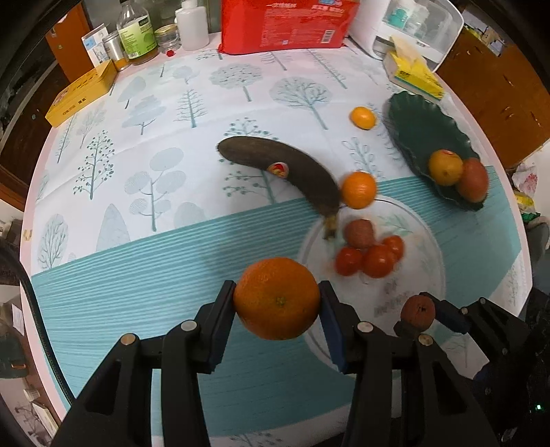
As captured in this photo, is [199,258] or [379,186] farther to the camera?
[379,186]

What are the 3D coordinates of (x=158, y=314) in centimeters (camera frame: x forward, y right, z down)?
(17.3, -11.2, 7.9)

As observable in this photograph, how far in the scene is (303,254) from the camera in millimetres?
200

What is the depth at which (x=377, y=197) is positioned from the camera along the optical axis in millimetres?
225

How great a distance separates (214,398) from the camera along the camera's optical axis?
0.155m

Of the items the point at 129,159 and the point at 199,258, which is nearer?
the point at 199,258

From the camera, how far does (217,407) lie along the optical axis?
152 millimetres

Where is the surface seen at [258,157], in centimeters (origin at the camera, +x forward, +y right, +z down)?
(20.0, -1.5, -7.4)

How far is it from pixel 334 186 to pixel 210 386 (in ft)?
0.758

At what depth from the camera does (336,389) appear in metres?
0.165

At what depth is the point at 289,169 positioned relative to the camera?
196 millimetres

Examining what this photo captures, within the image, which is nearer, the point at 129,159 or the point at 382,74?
the point at 129,159

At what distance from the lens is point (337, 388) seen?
0.166m

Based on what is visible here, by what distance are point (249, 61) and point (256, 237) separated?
0.327m

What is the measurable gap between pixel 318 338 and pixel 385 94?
1.340ft

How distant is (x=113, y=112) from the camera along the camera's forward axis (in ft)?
0.785

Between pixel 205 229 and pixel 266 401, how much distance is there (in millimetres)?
182
